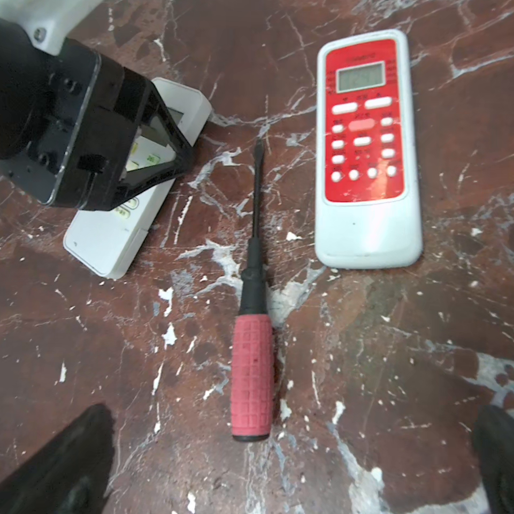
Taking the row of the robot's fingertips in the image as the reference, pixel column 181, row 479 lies below it.
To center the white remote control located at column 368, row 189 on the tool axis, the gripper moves 4.4 cm to the right and 1.3 cm up.
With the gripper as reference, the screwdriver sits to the left.
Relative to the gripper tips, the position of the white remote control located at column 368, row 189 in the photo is higher.
